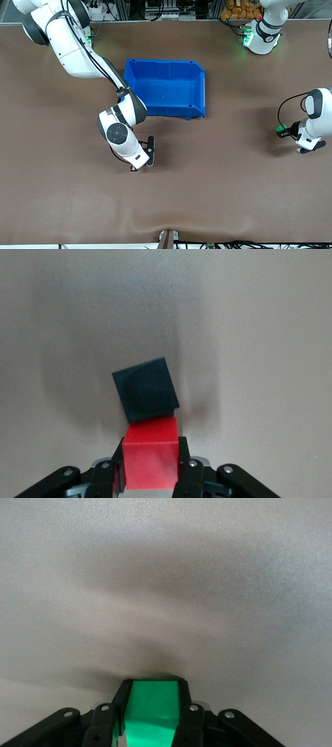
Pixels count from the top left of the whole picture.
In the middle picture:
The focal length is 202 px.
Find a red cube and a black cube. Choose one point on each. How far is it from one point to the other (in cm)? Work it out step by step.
Red cube: pixel (152, 460), depth ~ 11.8 cm
Black cube: pixel (145, 389), depth ~ 12.5 cm
Difference in the image plane ~ 4.1 cm
Depth difference = 12.5 - 11.8 = 0.7 cm
Total distance = sqrt(difference in the image plane**2 + depth difference**2) = sqrt(4.1**2 + 0.7**2) = 4.2 cm
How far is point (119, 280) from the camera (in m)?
0.155
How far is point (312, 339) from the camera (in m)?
0.166
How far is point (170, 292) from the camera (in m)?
0.157
